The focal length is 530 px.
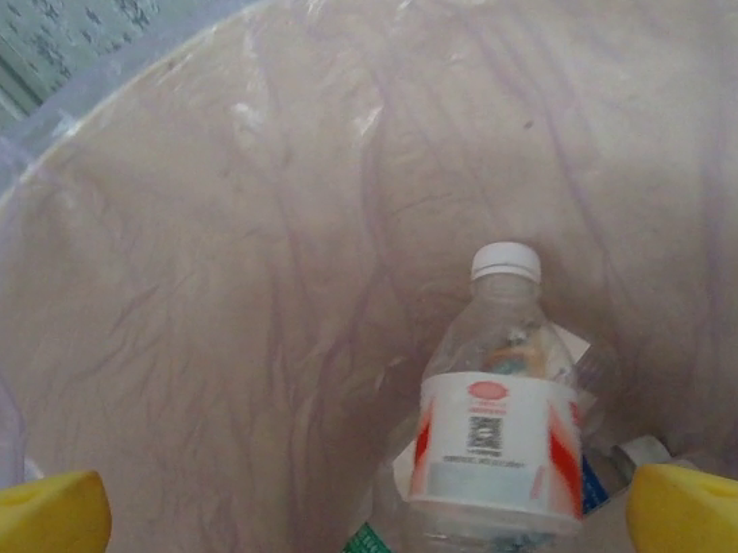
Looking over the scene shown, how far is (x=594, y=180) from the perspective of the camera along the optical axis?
0.652ft

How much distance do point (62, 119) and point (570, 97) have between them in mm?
156

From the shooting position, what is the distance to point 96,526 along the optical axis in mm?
89

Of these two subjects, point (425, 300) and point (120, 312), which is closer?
point (120, 312)

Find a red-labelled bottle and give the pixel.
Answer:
[495, 436]

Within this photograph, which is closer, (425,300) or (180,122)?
(180,122)

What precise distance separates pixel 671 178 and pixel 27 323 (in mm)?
208

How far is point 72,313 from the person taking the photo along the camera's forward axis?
0.509ft

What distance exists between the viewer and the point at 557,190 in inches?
8.27

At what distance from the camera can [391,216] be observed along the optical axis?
0.227 meters

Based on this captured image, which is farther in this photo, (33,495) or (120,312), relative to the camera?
(120,312)

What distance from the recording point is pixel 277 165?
0.188 m

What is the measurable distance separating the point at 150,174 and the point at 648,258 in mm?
187

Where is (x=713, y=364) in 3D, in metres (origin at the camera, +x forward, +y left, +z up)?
(0.223, -0.147, -0.038)

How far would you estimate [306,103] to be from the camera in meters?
0.181

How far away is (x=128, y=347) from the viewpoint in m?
0.174

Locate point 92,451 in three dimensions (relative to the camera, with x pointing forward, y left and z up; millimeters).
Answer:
(167, 90, -57)

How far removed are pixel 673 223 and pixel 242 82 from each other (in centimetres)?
15.9
